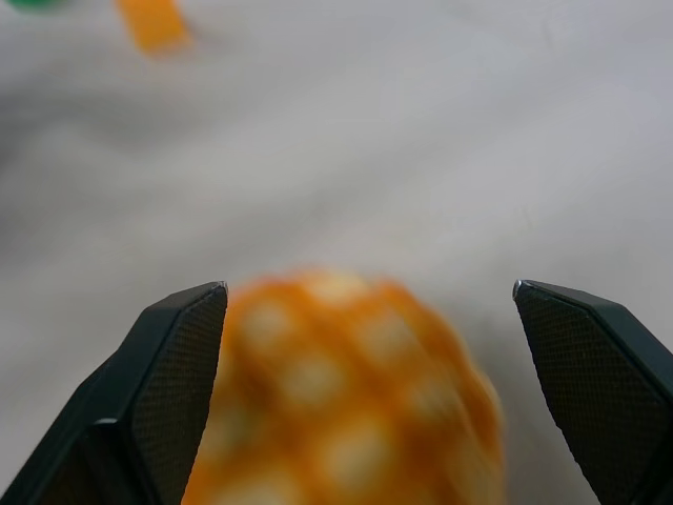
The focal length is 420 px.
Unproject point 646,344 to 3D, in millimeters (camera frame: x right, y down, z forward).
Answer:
(50, 15, 66)

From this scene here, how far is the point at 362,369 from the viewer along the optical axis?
0.120 m

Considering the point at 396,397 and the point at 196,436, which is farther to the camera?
the point at 396,397

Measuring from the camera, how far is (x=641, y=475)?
0.061 metres

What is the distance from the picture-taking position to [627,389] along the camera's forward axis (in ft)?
0.210

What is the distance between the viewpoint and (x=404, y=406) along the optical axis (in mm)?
113

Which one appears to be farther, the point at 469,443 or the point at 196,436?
the point at 469,443

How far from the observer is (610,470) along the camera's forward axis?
6.8cm

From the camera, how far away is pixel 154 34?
25.4cm

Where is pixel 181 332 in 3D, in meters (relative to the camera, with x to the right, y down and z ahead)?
(-0.027, 0.014, 0.073)

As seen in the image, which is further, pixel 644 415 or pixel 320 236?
pixel 320 236

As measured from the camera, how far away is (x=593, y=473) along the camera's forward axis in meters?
0.072

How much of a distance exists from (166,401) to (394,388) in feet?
0.224

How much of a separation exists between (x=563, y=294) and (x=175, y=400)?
0.077 metres

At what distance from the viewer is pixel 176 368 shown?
70 mm

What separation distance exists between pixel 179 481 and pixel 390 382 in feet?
0.209

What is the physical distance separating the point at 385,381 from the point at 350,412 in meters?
0.013

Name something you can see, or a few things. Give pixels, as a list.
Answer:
- bun (347, 400)
